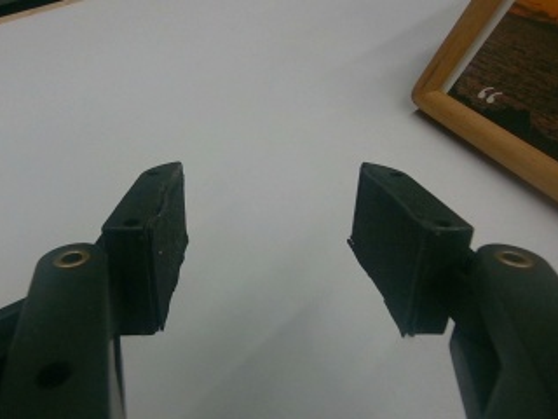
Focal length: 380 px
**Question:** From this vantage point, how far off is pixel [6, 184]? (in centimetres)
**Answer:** 18.5 cm

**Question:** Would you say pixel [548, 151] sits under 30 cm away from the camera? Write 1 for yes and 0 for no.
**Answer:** 1

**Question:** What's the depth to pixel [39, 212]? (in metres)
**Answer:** 0.175 m

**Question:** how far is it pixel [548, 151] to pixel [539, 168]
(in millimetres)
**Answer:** 12 mm

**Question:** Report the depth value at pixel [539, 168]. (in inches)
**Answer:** 7.8 in

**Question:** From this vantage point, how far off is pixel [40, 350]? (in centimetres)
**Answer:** 5.1 cm

